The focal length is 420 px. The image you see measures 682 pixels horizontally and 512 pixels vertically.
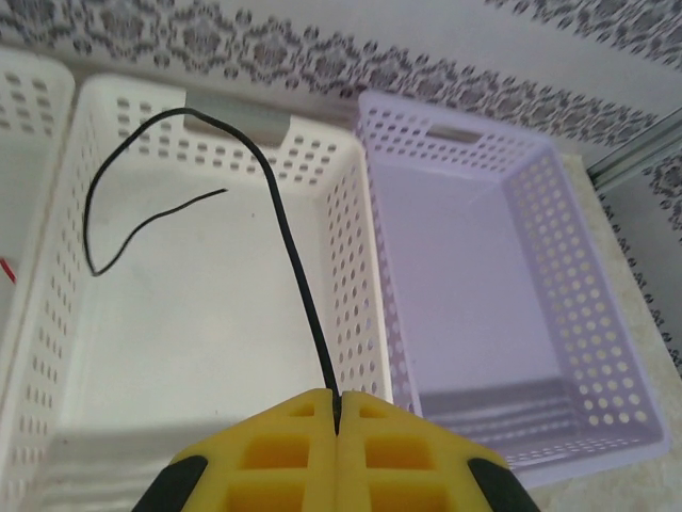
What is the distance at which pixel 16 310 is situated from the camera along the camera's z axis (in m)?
0.212

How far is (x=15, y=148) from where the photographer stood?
315mm

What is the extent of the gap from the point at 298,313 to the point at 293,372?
50 mm

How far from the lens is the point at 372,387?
0.292 meters

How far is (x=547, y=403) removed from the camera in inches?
16.68

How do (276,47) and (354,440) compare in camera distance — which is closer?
(354,440)

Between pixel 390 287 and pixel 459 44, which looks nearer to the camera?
pixel 390 287

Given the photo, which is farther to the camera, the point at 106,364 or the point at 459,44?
the point at 459,44

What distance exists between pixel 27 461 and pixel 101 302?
0.109m

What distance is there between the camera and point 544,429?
40.9 cm

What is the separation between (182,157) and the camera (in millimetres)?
351

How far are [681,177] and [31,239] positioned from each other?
0.766m

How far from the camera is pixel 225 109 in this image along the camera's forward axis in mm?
317

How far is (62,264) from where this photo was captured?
253mm

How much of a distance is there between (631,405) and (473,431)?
0.478 feet

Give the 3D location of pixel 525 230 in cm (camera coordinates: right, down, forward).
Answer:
(22.8, -3.4, 49.6)

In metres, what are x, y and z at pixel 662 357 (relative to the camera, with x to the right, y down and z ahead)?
(0.419, 0.125, 0.529)
